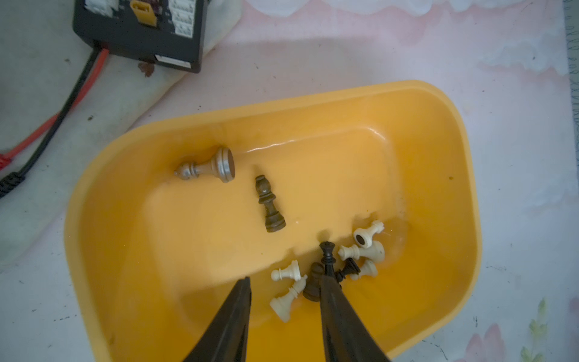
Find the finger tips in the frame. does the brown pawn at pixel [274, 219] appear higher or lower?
Higher
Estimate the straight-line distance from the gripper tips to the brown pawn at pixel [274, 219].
About 0.072 m
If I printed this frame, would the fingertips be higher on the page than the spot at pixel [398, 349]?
Yes
